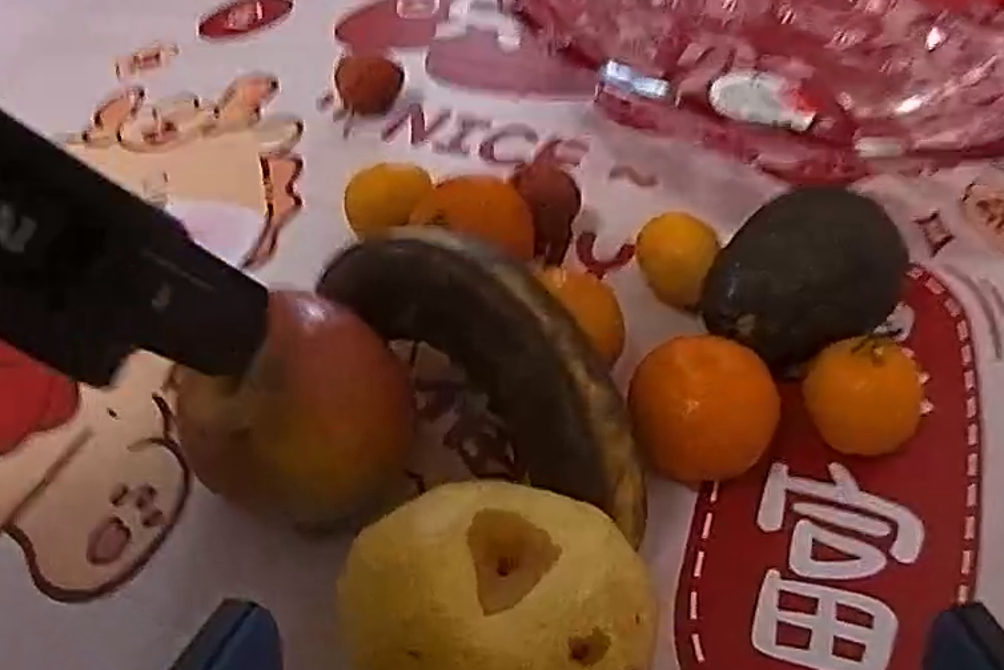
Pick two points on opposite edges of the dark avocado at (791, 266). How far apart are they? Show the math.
Real span ≈ 5.7 cm
Edges: (736, 234), (883, 320)
Apparent span = √((883 − 736)² + (320 − 234)²) = 170 px
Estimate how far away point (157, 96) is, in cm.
36.4
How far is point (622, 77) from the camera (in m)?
0.279
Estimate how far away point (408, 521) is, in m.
0.175
